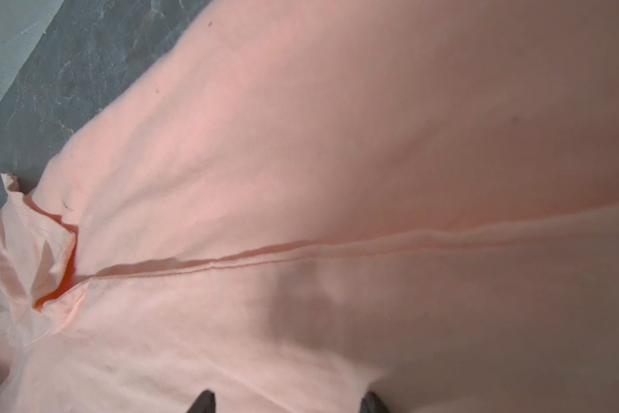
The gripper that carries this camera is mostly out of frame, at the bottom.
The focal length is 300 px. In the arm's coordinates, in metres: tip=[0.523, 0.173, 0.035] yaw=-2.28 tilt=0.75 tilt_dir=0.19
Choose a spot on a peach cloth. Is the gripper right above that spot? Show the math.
Peach cloth: at (401, 190)
Spot straight below the gripper: (315, 380)
Offset right in the picture: about 0.031 m
Offset up in the picture: about 0.064 m
Picture right, in the arm's axes = (cos(yaw), sin(yaw)) = (cos(-2.28), sin(-2.28)) = (-0.651, -0.759)
Picture up, in the arm's axes = (-sin(yaw), cos(yaw)) = (0.759, -0.651)
Move = offset right * picture right + offset up * picture up = 0.031 * (-0.651, -0.759) + 0.064 * (0.759, -0.651) = (0.028, -0.065) m
Goal = tip + move = (0.523, 0.173) + (0.028, -0.065) = (0.551, 0.108) m
Length of the move = sqrt(0.028^2 + (-0.065)^2) = 0.071 m
Lined up (within 0.02 m)? 0.071 >= 0.02, so no
